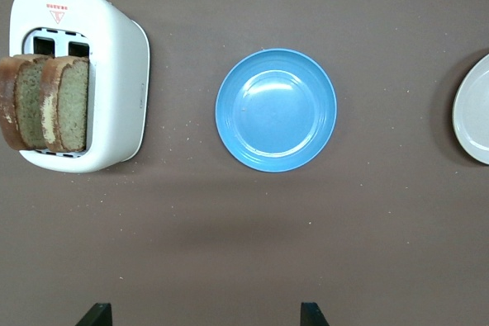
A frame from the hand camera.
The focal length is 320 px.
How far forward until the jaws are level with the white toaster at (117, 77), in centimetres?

25.1 centimetres

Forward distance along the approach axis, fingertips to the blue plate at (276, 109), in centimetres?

39.1 centimetres

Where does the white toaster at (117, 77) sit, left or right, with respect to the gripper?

left

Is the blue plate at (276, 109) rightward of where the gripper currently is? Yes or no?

yes

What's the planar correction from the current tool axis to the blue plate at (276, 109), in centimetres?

right: 9.2 centimetres / up: 16.2 centimetres

